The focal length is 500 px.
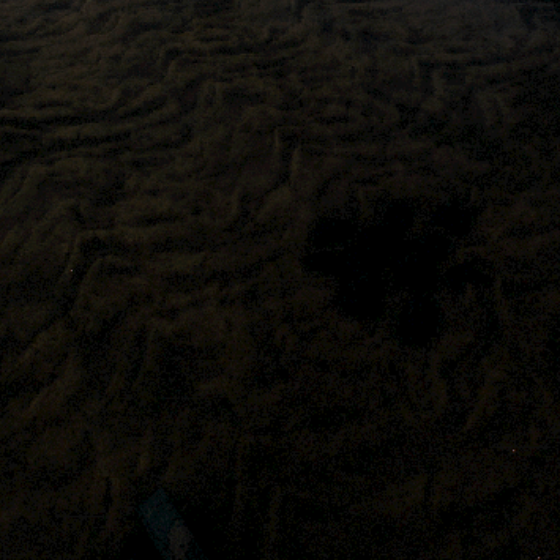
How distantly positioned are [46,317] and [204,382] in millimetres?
836

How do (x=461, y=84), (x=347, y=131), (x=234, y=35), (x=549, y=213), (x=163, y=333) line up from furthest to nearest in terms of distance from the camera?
(x=234, y=35), (x=461, y=84), (x=347, y=131), (x=549, y=213), (x=163, y=333)

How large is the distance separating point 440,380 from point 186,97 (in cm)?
250

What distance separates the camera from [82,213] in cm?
277

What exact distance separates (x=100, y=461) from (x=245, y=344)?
2.41ft

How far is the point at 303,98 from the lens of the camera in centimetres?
342

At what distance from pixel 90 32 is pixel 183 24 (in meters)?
0.79

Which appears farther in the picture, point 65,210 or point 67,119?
point 67,119

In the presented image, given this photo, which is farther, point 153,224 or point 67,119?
point 67,119

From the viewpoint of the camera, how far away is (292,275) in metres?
2.59

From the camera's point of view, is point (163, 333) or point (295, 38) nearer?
point (163, 333)

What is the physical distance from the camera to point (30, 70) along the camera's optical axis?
3.57 m

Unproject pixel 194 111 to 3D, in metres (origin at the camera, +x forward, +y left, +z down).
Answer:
(3.33, 0.59, -1.17)

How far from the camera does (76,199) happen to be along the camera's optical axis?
284 centimetres

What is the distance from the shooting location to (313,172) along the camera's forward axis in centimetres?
299

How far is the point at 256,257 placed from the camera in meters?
2.63

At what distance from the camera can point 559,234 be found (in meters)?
2.60

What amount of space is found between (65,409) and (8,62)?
115 inches

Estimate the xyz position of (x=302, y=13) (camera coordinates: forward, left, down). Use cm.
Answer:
(417, -20, -237)

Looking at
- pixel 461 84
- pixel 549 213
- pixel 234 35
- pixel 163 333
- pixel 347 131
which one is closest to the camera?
pixel 163 333

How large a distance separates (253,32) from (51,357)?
304 cm

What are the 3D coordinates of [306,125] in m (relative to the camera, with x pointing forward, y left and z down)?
(3.25, -0.18, -1.04)

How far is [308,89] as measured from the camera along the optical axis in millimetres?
3463
